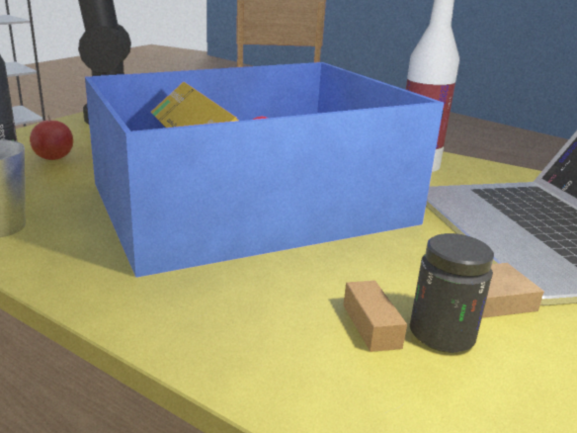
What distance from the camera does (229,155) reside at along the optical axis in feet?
1.991

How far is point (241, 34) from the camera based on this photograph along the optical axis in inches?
105.26

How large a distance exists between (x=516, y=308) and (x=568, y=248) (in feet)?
0.556

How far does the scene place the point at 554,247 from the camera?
71.9 cm

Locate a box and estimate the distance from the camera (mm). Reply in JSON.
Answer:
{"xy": [374, 315], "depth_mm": 531}

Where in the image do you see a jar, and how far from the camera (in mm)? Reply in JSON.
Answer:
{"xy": [452, 292], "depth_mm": 504}

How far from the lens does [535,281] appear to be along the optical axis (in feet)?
2.113

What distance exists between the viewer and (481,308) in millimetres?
520

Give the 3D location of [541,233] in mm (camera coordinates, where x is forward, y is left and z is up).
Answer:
(755, -324, -22)

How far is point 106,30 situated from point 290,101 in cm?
41.5

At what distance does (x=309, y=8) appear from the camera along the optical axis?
2.632 meters

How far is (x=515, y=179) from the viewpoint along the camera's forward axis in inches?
38.08

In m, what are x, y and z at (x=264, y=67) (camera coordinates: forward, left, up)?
(0.901, 0.041, 0.244)

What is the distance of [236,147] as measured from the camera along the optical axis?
0.607 meters

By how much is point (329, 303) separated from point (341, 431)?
0.576 ft
